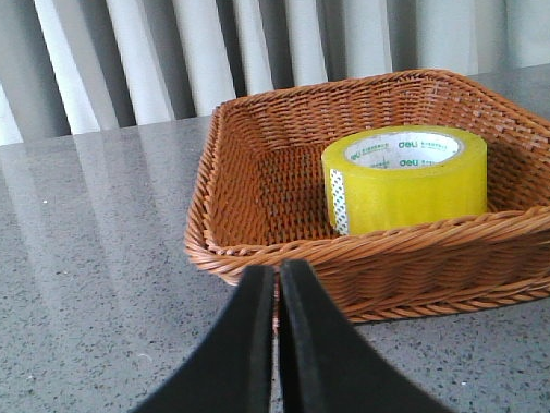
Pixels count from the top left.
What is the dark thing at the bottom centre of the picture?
It looks like the gripper the camera is mounted on.
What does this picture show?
A brown woven basket with a yellow roll of tape in it sits on a speckled grey surface, with a dark gripper reaching in from the bottom edge.
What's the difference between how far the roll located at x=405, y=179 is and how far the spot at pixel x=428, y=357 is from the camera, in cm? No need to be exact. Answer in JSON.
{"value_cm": 5}
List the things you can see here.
basket, yellow tape roll, grey speckled surface, white vertical slats, dark gripper
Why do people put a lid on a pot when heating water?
The lid keeps heat in, so the water boils sooner.
